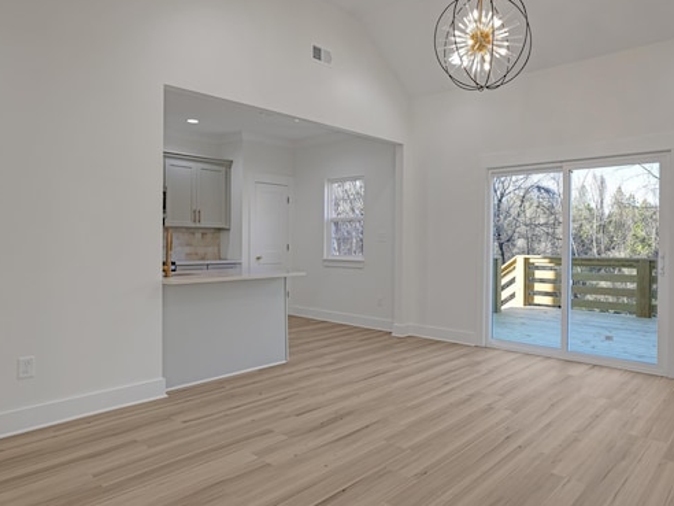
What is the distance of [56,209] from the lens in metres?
3.33

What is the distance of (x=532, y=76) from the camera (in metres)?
5.03

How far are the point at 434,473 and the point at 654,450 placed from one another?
4.54 ft

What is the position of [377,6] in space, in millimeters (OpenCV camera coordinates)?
(440, -2635, 5075)

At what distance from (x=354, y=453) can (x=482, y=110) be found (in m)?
4.21

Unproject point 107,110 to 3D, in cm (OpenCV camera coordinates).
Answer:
(-162, -101, 353)

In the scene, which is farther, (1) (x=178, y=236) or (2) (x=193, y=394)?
(1) (x=178, y=236)

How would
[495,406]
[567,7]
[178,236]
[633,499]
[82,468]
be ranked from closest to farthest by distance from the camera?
[633,499] < [82,468] < [495,406] < [567,7] < [178,236]

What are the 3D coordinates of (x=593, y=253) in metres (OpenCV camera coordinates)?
(2.64, 0.00, 4.71)

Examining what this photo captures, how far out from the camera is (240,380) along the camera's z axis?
4317 millimetres

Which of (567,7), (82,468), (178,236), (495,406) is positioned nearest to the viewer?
(82,468)

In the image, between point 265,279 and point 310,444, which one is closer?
point 310,444

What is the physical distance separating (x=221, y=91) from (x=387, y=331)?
386 cm

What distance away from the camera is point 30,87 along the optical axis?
3.21 m

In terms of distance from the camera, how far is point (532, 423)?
3.17 meters

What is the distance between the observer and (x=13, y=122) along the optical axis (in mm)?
3149

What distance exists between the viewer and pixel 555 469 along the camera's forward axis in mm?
2512

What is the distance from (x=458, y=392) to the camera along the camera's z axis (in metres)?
3.84

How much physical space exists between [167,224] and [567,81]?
211 inches

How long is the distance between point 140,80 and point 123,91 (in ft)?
0.51

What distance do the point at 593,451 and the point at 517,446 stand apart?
1.44 feet

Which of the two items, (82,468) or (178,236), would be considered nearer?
(82,468)

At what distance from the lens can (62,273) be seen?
11.0ft
